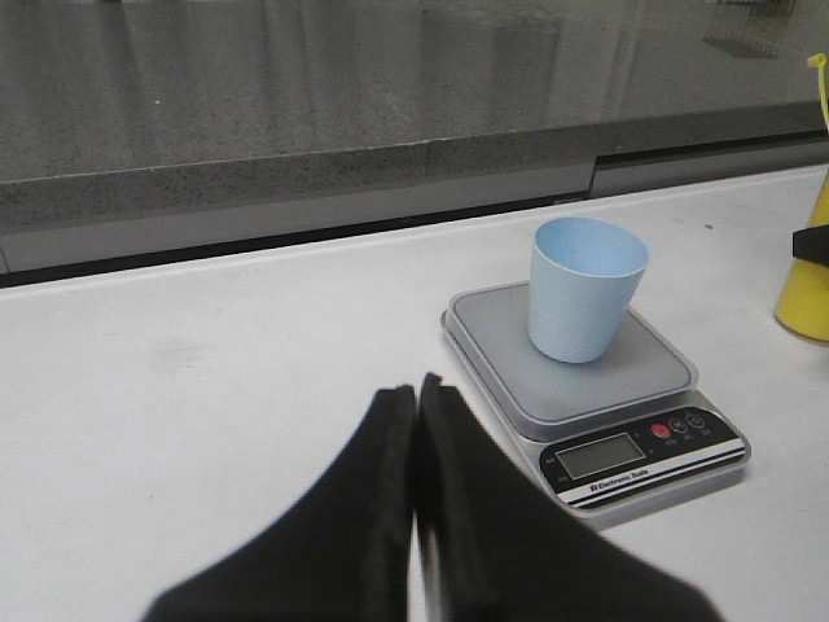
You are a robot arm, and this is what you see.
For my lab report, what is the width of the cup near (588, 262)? About 3in across.
